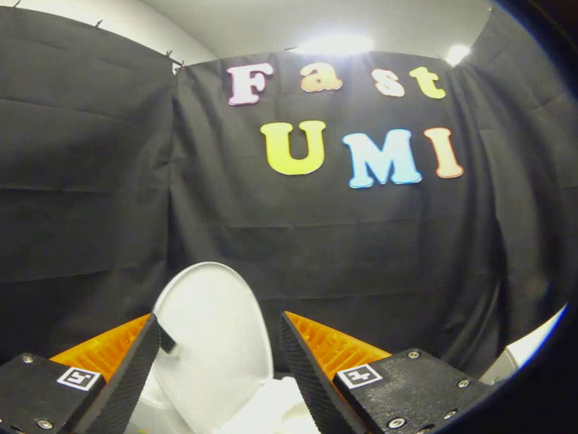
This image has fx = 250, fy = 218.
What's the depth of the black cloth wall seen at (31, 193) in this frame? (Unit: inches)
I'd say 19.3 in.
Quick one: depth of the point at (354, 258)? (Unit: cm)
Around 112.9 cm.
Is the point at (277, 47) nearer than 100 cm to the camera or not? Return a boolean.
False
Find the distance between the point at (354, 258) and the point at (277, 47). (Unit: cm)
Around 336.3 cm.
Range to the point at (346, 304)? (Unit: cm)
Depth: 109.7 cm.
